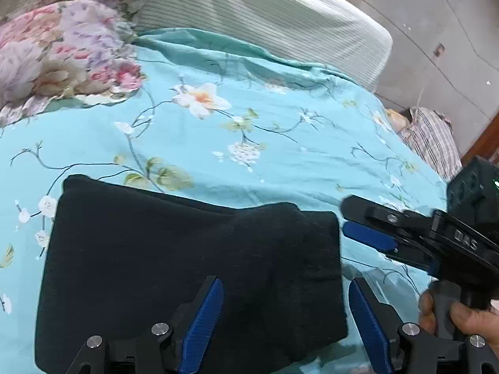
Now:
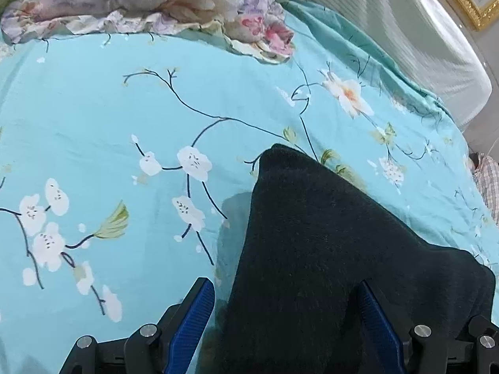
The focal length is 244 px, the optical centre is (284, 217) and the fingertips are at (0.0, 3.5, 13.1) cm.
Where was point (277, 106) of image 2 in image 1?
[111, 139]
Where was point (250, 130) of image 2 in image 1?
[87, 168]
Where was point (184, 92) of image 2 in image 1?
[45, 157]
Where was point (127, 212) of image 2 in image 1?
[13, 248]
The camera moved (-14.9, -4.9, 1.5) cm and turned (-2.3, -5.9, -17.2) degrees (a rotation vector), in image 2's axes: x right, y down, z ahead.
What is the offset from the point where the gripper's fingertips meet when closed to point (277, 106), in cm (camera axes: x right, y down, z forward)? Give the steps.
Same point in image 1: (111, 139)
Lens distortion: too large to triangulate
Depth by eye ≈ 24.9 cm
Right of the camera ≈ -0.8 cm
Down from the camera ≈ -12.2 cm
Offset = (right, down, depth) − fingertips = (-0.8, -12.2, 24.9) − (0.0, 3.5, 13.1) = (-0.8, -15.7, 11.8) cm
Between the fingers? no
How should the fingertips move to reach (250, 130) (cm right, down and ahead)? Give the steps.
Same point in image 1: (87, 168)
Lens distortion: too large to triangulate
Depth by eye ≈ 21.6 cm
Right of the camera ≈ -3.2 cm
Down from the camera ≈ -8.1 cm
Offset = (right, down, depth) − fingertips = (-3.2, -8.1, 21.6) − (0.0, 3.5, 13.1) = (-3.2, -11.6, 8.5) cm
Between the fingers? no
